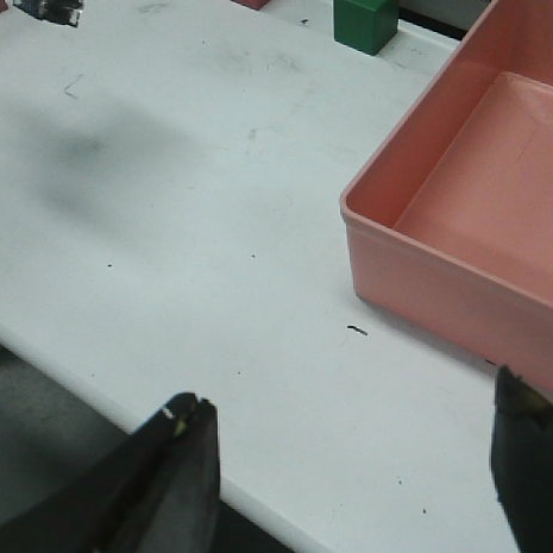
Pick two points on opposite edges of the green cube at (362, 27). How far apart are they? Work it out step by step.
Physical size ≈ 6.2 cm
Opposite edges: (334, 27), (396, 27)
Size in the image = 396 - 334 = 62 px
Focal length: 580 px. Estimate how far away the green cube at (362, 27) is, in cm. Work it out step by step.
Depth = focal length · physical size / size in the image = 580 · 6.2 / 62 = 58.0 cm
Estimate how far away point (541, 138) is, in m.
0.523
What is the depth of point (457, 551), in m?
0.339
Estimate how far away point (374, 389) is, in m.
0.393
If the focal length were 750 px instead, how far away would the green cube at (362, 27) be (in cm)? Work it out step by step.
Depth = focal length · physical size / size in the image = 750 · 6.2 / 62 = 75.0 cm
